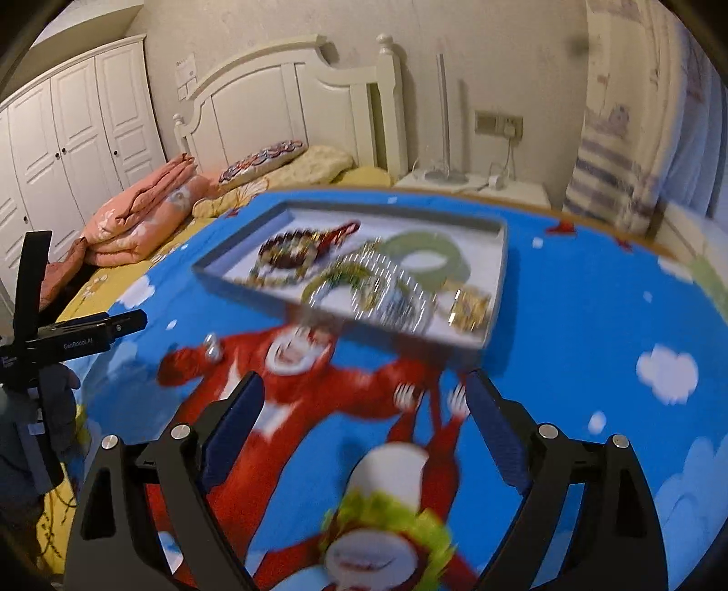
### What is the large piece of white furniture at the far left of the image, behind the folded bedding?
It is a white wardrobe with panelled doors.

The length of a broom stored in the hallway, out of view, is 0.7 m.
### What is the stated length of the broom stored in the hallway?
The stated length of the broom is 0.7 m.

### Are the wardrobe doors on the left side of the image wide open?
No, they are closed.

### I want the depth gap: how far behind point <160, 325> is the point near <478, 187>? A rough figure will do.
0.55 m

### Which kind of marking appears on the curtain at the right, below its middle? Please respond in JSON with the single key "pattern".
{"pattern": "horizontal stripes"}

